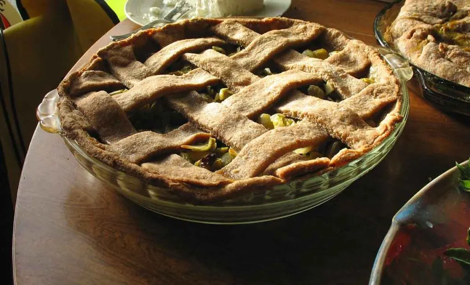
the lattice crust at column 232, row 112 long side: 25.2 cm
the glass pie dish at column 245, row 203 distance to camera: 42.0 cm
